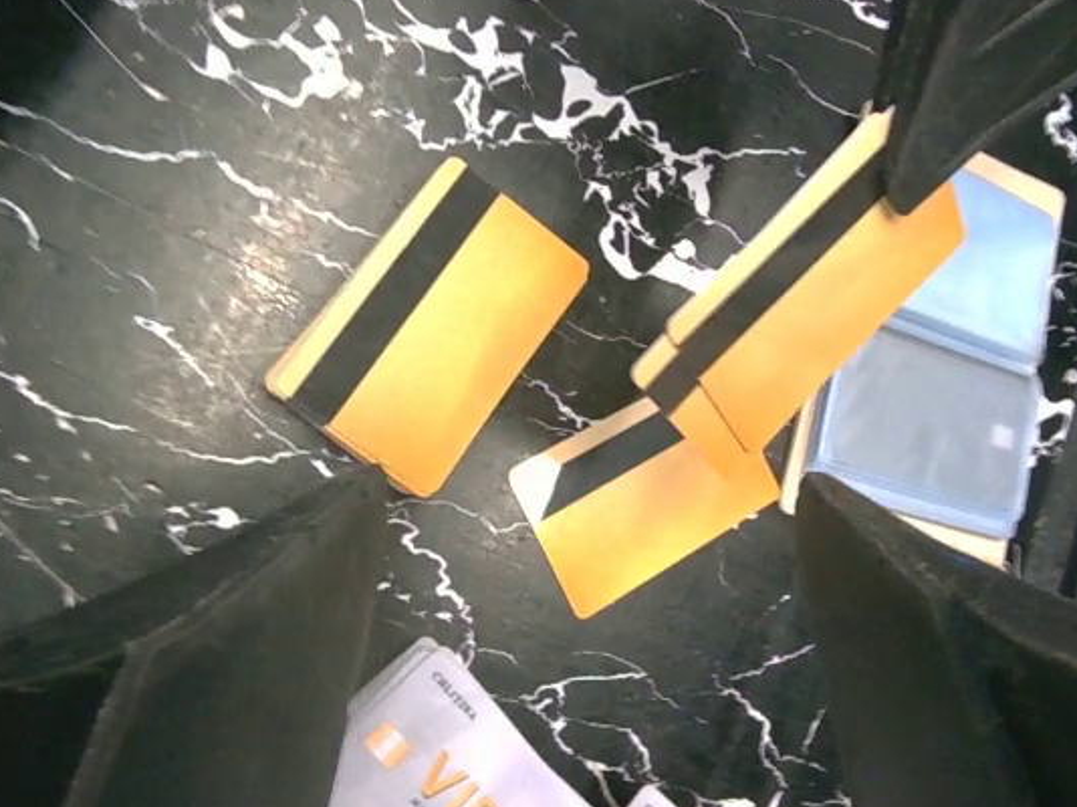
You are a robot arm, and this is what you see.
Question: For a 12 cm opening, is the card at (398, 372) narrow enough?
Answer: yes

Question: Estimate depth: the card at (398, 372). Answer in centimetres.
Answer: Somewhere near 24.7 cm.

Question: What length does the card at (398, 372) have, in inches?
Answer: About 3.4 in, I think.

